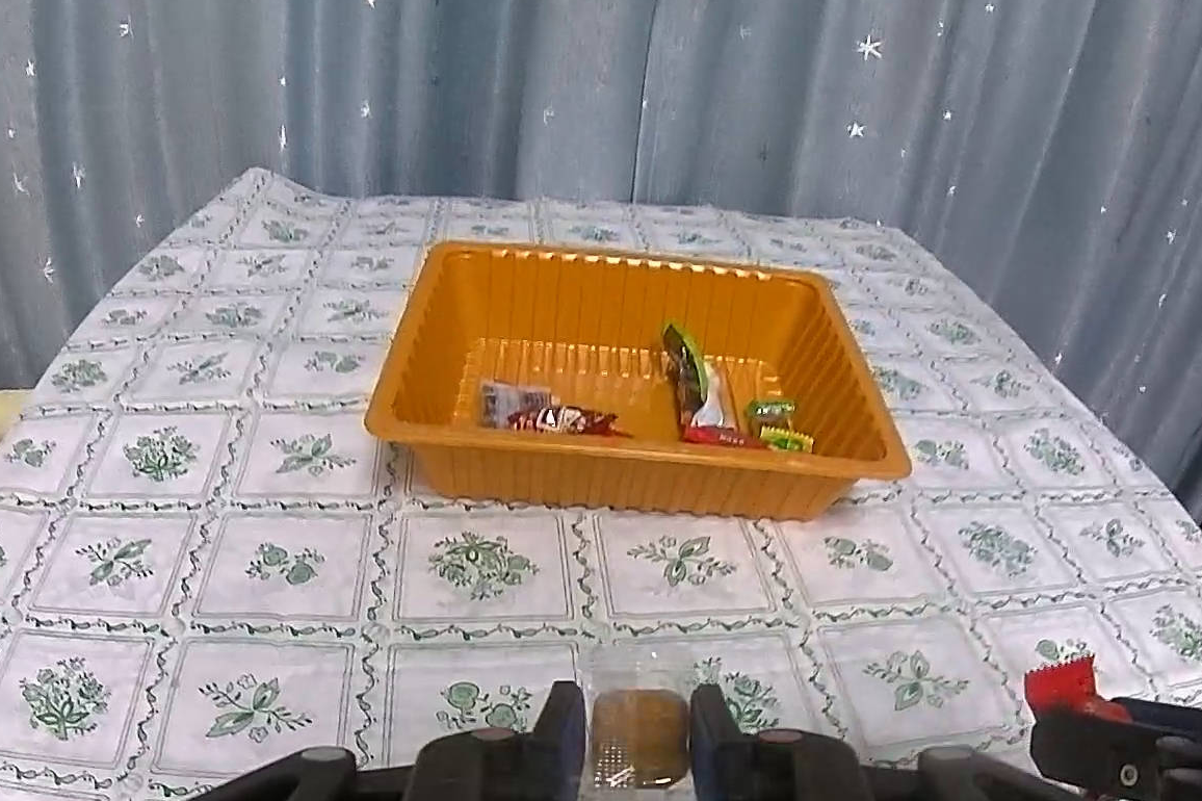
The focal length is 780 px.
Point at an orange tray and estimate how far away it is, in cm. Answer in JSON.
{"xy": [452, 295], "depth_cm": 48.9}
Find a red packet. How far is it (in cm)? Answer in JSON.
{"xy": [1061, 682], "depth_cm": 18.9}
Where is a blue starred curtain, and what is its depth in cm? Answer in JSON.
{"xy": [660, 20], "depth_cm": 69.4}
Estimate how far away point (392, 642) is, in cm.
33.5
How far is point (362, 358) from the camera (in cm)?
48.8
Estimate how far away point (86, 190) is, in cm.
68.1
